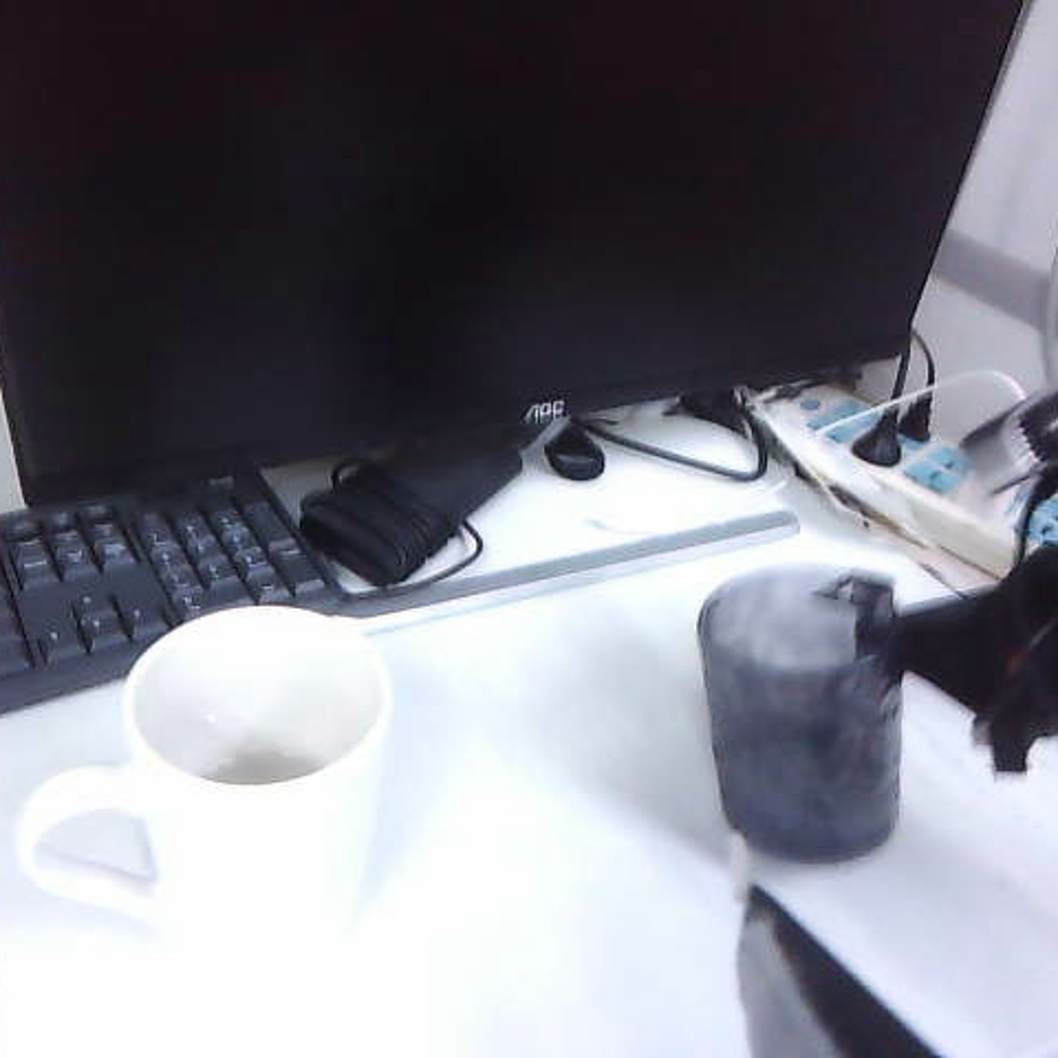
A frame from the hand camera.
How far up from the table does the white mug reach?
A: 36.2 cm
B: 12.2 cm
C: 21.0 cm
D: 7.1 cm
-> B
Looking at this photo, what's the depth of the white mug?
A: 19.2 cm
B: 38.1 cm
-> B
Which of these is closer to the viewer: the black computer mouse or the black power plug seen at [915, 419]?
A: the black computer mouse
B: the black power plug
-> A
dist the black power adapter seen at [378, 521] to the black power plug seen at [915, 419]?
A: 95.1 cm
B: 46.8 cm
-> B
